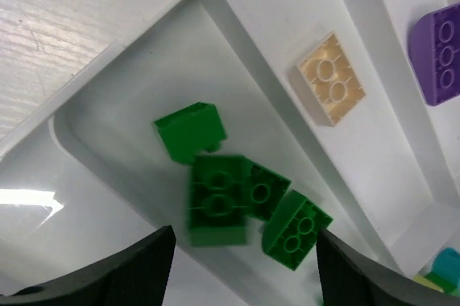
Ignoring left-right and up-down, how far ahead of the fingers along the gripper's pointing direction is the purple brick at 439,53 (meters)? 0.140 meters
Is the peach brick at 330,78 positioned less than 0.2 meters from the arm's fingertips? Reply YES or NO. YES
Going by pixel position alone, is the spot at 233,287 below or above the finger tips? Below
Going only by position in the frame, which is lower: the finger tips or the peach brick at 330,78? The finger tips
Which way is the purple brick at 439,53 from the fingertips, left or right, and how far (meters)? Right: 0.134 meters
